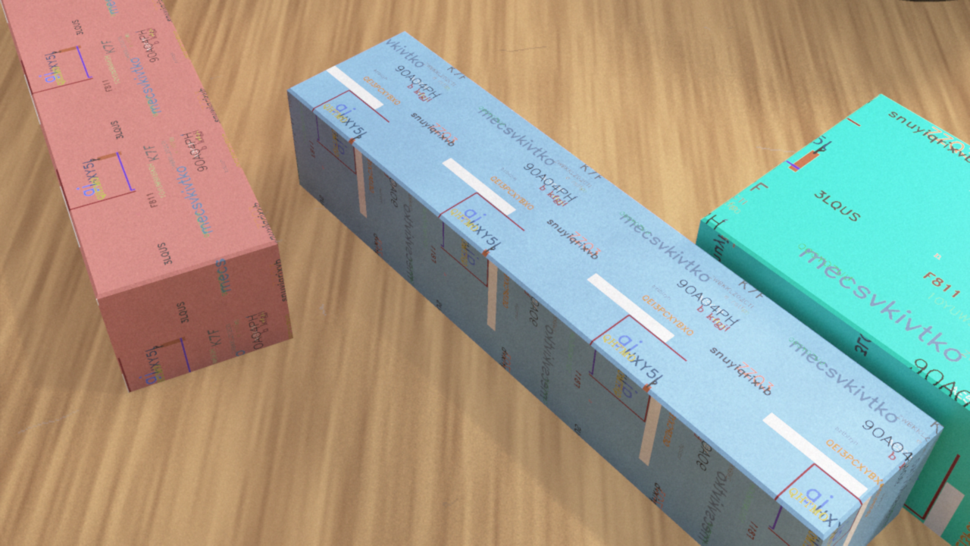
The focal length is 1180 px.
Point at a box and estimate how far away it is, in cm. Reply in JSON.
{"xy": [607, 309], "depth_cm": 29.3}
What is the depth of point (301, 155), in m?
0.36
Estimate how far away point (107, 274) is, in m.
0.30
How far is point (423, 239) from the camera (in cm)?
32.8
